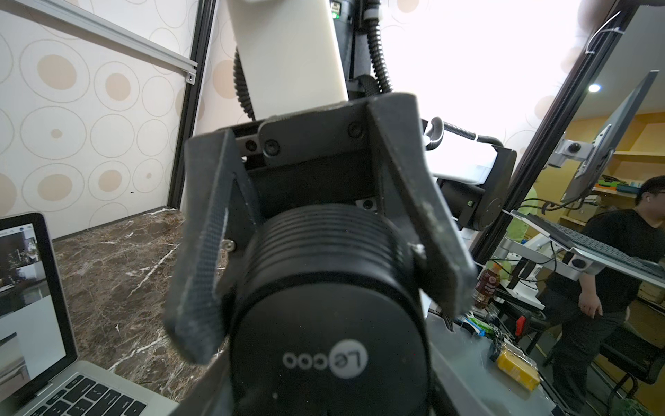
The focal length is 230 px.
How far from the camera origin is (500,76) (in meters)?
0.626

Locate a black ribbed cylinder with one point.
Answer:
[325, 270]

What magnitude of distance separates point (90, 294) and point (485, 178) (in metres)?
0.700

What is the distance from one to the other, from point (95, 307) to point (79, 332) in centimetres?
4.9

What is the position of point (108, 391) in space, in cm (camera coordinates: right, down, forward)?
(-29.3, 22.7, 30.7)

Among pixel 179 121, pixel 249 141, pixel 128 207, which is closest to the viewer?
pixel 249 141

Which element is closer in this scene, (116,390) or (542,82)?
(116,390)

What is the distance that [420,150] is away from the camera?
80 mm

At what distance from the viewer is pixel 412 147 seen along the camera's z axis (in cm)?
8.1

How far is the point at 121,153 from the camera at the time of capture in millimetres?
613

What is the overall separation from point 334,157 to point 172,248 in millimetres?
658

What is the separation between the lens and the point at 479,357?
0.652 m

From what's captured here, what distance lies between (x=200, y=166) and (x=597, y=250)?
2.722 ft

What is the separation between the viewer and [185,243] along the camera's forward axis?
0.220 ft

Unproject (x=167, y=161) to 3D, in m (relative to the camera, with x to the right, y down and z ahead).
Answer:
(-0.532, -0.143, 0.762)

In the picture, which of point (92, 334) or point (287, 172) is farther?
point (92, 334)

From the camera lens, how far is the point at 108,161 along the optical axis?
1.924ft

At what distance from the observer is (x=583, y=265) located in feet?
2.050
